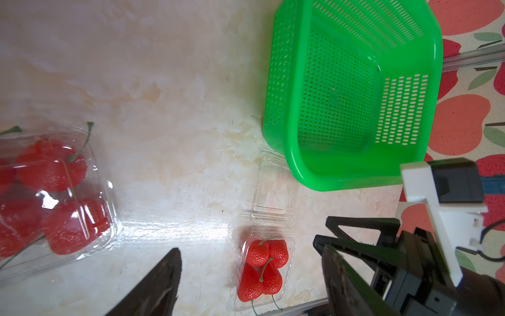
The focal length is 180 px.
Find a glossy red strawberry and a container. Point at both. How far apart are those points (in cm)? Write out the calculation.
Glossy red strawberry: at (250, 291), depth ≈ 25.0 cm
Container: at (60, 223), depth ≈ 13.3 cm
Difference in the image plane ≈ 19.5 cm
Depth difference = 25.0 − 13.3 = 11.7 cm
Straight-line distance = √(difference in the image plane² + depth difference²) = √(19.5² + 11.7²) = 22.7 cm
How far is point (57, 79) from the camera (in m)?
0.150
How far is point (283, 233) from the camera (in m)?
0.315
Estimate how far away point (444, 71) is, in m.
0.605
